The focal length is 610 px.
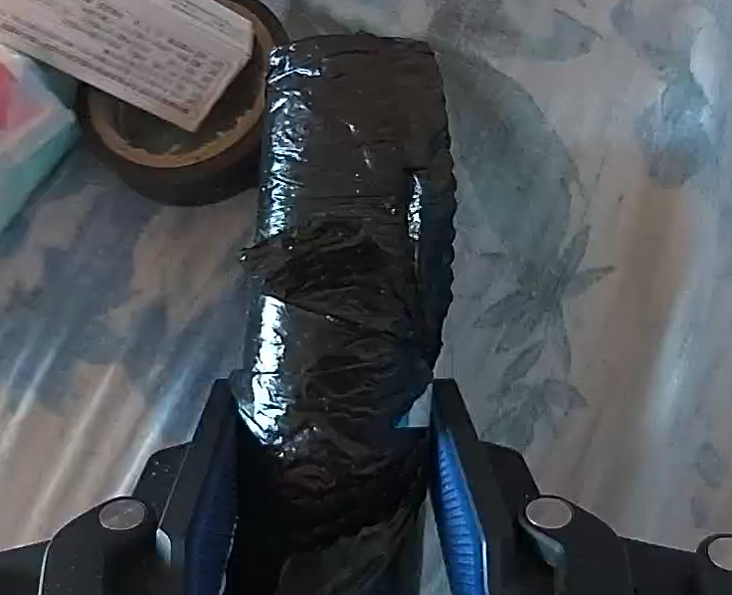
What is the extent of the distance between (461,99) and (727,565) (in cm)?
15.2

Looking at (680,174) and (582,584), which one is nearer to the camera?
(582,584)

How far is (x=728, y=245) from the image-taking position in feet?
0.562

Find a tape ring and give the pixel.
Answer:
(189, 155)

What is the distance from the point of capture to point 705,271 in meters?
0.170

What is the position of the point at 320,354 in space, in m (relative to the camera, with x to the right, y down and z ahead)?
(-0.008, 0.010, 0.106)

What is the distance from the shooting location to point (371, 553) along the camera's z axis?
0.335ft

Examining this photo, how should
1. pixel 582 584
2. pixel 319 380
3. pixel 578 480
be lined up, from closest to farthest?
1. pixel 582 584
2. pixel 319 380
3. pixel 578 480

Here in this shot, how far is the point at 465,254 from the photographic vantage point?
173 millimetres

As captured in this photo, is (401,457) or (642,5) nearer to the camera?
(401,457)

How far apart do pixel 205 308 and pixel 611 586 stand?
0.431 feet

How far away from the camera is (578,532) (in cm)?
7.7

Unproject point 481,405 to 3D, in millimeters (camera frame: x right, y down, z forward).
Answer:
(32, 30, 165)

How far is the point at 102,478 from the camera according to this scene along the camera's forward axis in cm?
16.1

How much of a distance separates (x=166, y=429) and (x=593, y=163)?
14.9 centimetres

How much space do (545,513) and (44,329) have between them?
151 millimetres

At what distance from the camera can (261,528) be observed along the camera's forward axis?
0.335ft

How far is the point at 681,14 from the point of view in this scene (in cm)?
18.7
